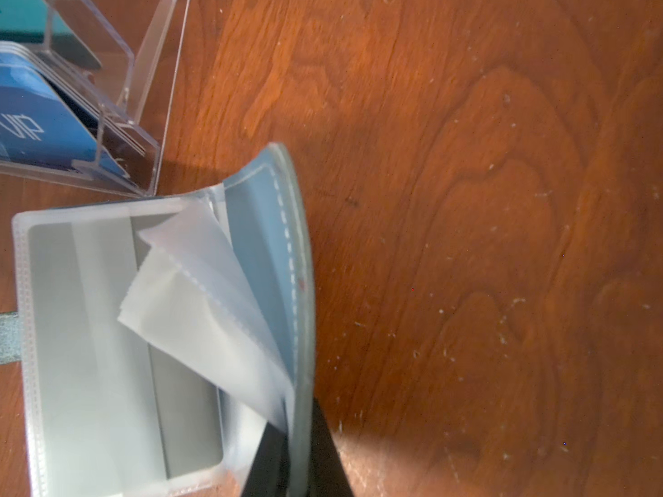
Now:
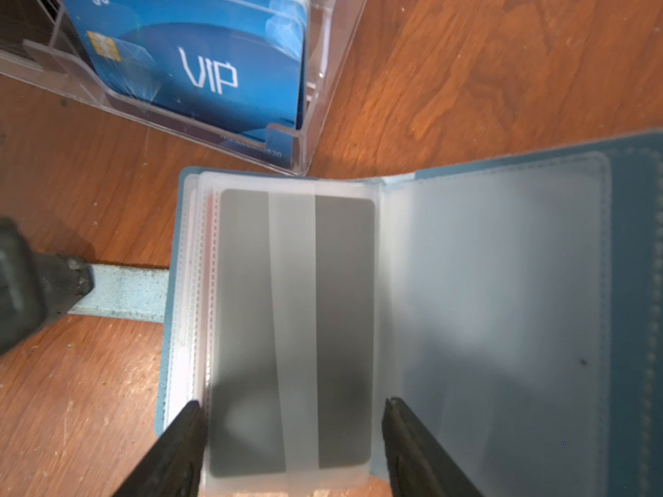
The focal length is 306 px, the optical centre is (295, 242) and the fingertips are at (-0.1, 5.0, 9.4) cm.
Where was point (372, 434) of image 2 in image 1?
[222, 434]
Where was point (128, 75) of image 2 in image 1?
out of view
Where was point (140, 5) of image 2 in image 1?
out of view
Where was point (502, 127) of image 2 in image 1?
[330, 105]
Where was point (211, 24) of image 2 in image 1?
out of view
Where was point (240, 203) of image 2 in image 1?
[47, 237]
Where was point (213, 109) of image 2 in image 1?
[48, 154]
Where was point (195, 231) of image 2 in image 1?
[19, 269]
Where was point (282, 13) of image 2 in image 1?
[15, 65]
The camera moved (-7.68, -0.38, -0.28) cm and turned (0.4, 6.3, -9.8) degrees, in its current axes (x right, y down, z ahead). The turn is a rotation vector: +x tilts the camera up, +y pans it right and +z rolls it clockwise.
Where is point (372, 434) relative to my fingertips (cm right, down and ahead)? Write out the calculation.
Match in image 1: (222, 434)
Lens distortion: small
With the camera's turn undone = (222, 434) rotated by (-0.4, -6.3, 9.8) degrees = (151, 426)
Shift in x = 151 - 372 = -221 px
Pixels from centre = 151 - 295 = -144 px
Depth = (focal length × move right - pixels from centre × move ahead) / shift = (306 × (-7.68) - (-144) × (-0.28)) / (-221) = (-2350.08 - 40.32) / (-221) = -2390.4 / (-221) = 10.8 cm
Right of the camera ≈ 2.7 cm
Down from the camera ≈ 6.4 cm
Offset = (right, down, depth) - fingertips = (2.7, 6.4, 10.8) - (-0.1, 5.0, 9.4) = (2.8, 1.4, 1.4) cm
Between the fingers? maybe
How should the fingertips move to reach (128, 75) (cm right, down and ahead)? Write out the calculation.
Match in image 1: out of view, so can't triangulate
Depth by eye ≈ 11.8 cm
Right of the camera ≈ -6.5 cm
Down from the camera ≈ -6.1 cm
Offset = (right, down, depth) - fingertips = (-6.5, -6.1, 11.8) - (-0.1, 5.0, 9.4) = (-6.4, -11.1, 2.4) cm
Between the fingers? no
